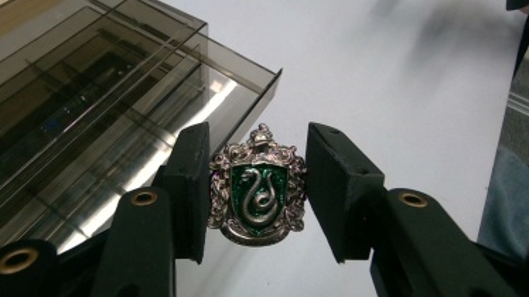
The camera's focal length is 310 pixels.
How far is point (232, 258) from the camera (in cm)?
23.6
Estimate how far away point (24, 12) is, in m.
0.241
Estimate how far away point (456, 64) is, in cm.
36.7
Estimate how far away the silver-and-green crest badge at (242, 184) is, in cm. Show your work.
Actual span ≈ 2.7 cm
Opposite edges: (210, 184), (302, 186)
Apparent span = √((302 - 210)² + (186 - 184)²) = 92 px
Depth = focal length · actual span / apparent span = 310 · 2.7 / 92 = 9.1 cm
